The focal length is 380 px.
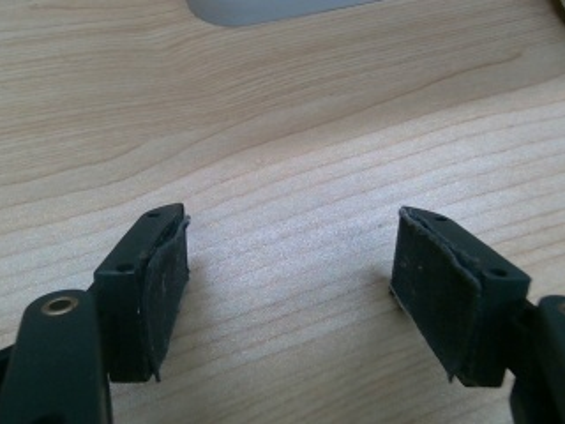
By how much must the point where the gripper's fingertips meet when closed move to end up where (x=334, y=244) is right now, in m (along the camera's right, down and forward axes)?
(0.014, 0.002, 0.002)

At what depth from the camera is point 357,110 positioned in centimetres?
14.4

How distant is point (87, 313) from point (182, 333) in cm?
4.3

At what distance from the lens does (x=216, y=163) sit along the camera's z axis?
5.04 inches

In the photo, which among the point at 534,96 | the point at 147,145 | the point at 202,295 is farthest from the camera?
the point at 534,96

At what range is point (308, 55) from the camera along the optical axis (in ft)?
0.517

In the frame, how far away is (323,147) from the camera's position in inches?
5.28

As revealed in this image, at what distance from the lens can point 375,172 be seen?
0.426 ft

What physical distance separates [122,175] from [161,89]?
41 millimetres

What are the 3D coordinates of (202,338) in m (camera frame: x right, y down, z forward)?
(-0.021, 0.033, 0.099)

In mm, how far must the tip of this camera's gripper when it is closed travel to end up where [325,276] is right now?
16

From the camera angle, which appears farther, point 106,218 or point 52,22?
point 52,22

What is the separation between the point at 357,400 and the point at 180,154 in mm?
91

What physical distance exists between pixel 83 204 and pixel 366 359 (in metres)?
0.095

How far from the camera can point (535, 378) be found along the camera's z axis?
6.3 centimetres

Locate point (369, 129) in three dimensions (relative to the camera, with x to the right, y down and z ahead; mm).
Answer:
(31, -29, 139)

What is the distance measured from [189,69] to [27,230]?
0.084 m

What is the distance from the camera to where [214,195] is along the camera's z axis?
0.399 feet

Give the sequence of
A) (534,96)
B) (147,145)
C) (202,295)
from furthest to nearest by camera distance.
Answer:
(534,96)
(147,145)
(202,295)

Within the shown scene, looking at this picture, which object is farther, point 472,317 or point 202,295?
point 202,295

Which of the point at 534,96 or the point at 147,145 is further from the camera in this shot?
the point at 534,96

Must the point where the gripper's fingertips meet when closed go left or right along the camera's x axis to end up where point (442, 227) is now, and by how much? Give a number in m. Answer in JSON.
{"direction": "right", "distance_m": 0.032}

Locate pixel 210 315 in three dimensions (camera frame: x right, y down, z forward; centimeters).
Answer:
(-2.0, 2.8, 10.3)

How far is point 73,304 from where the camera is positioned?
2.43 inches

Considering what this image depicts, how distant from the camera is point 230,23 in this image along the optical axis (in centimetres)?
16.4

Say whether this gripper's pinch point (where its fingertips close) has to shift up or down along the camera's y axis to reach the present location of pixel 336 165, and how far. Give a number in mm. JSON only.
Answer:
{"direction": "up", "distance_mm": 23}
